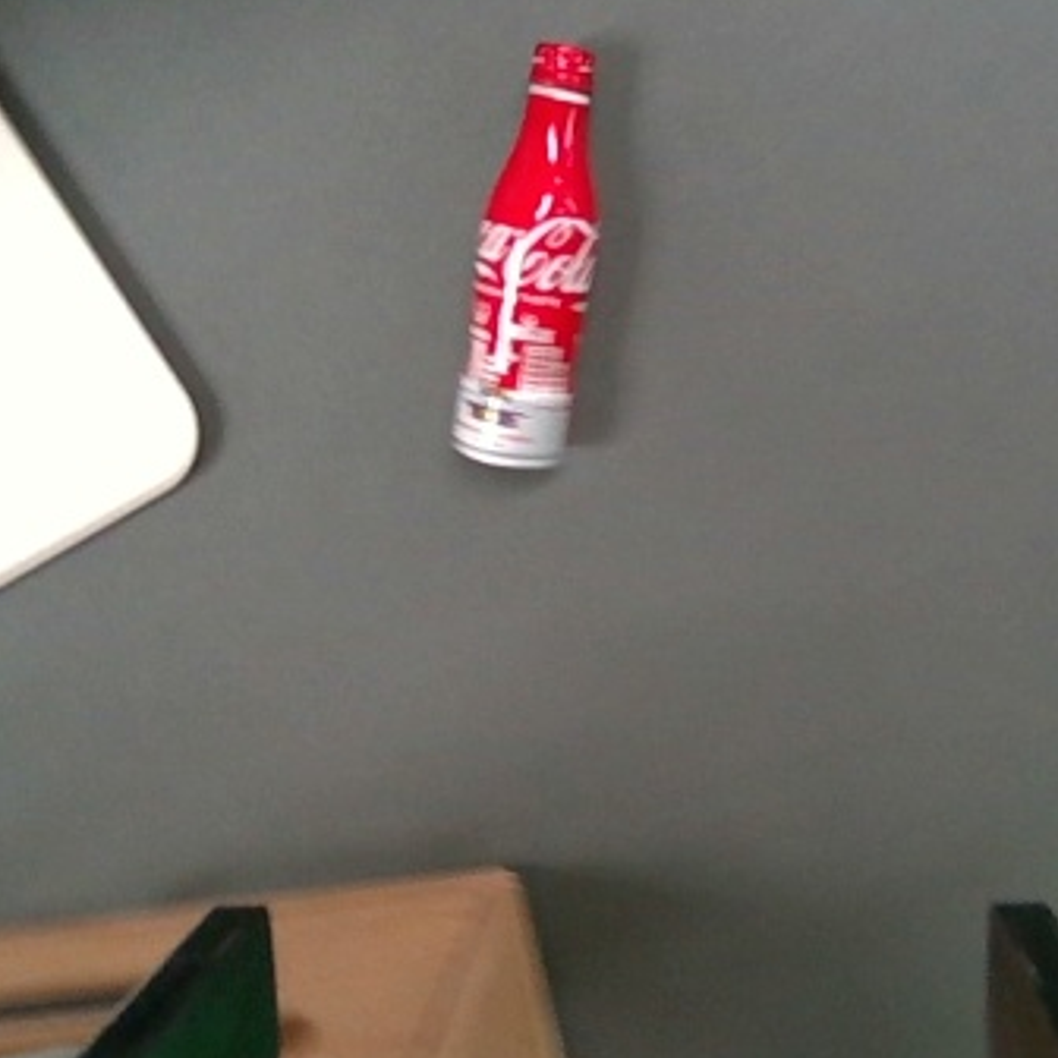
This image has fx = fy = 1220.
**Give the true size of the bottle along its longest axis. No need to be exact. Don't use digits.**
eighteen centimetres

**The bottle — how wide is it in reality? No need to be exact. Don't use digits.**
five centimetres

**How far into the scene is the bottle, counting from the camera? No need to be exact. Don't use digits.**
fifty-two centimetres

